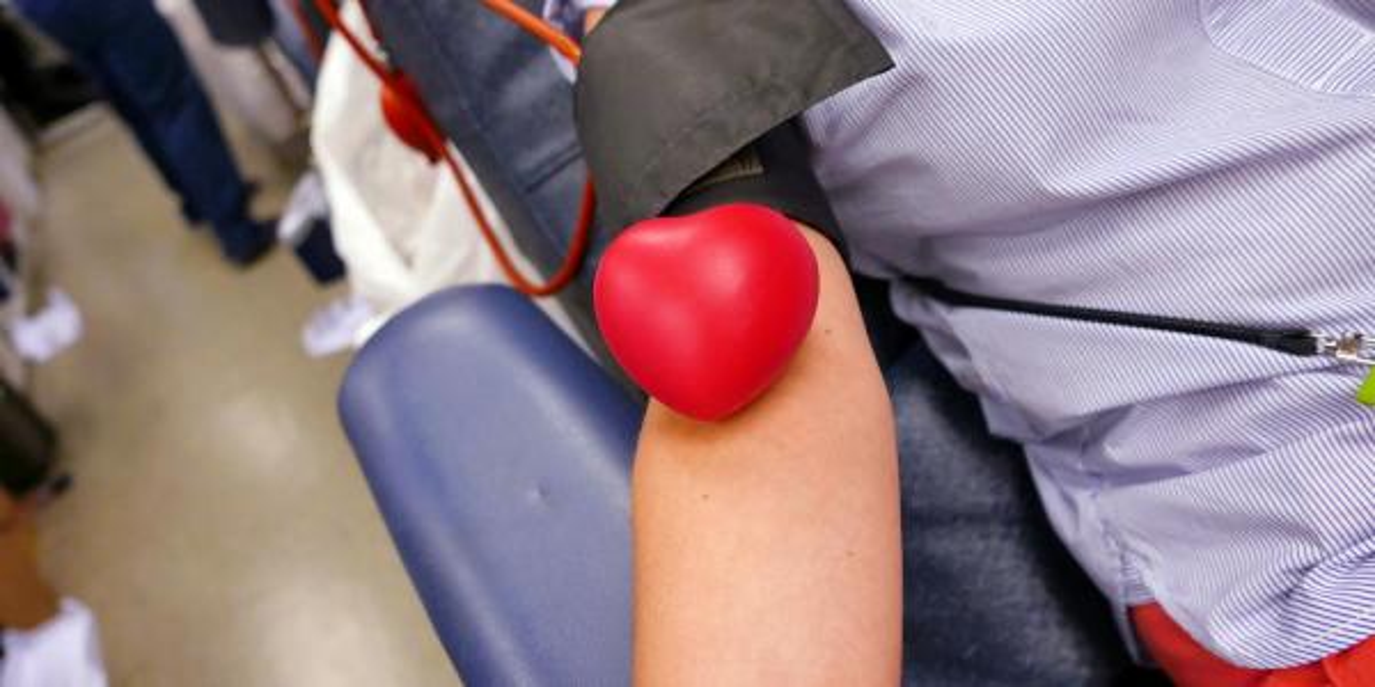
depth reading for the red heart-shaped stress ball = 31 centimeters
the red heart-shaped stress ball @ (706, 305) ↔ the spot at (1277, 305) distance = 21 centimeters
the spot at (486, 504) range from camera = 41 centimeters
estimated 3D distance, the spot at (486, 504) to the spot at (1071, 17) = 30 centimeters
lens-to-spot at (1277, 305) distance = 35 centimeters
